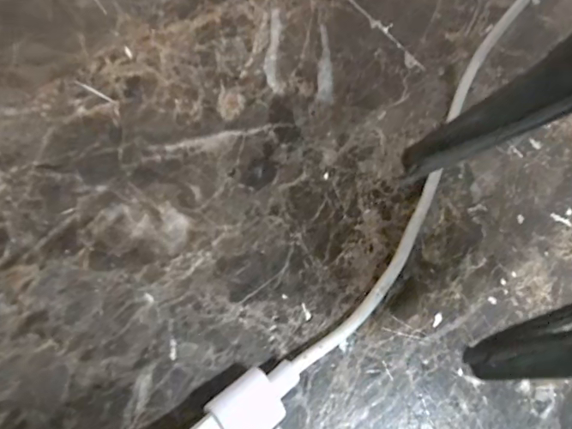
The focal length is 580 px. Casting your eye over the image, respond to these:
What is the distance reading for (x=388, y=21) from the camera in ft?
0.617

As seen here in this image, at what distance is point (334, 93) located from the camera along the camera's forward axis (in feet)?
0.570

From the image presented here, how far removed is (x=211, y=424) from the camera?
0.442 ft

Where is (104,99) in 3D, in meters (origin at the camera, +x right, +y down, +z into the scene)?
(-0.044, -0.026, 0.145)

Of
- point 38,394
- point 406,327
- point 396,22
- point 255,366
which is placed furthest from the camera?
point 396,22

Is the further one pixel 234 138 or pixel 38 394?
pixel 234 138

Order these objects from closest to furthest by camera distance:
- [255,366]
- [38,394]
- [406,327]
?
[38,394] < [255,366] < [406,327]

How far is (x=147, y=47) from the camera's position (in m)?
0.152

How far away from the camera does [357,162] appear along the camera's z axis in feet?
0.567

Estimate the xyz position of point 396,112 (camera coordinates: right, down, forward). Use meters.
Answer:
(0.036, -0.030, 0.183)

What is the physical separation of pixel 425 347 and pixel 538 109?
0.081 m

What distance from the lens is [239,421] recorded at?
5.35 inches

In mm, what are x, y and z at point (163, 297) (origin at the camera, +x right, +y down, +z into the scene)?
(-29, 19, 141)

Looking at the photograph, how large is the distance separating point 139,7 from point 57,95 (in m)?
0.031

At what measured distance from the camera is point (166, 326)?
140 mm

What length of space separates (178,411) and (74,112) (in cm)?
7.1

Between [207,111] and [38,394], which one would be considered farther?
[207,111]

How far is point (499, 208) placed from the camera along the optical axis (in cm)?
19.4

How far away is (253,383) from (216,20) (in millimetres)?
92

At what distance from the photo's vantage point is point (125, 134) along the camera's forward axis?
0.477 ft

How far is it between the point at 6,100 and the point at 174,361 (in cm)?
6.8

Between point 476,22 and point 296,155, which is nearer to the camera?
point 296,155

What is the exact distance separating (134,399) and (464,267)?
0.107 m
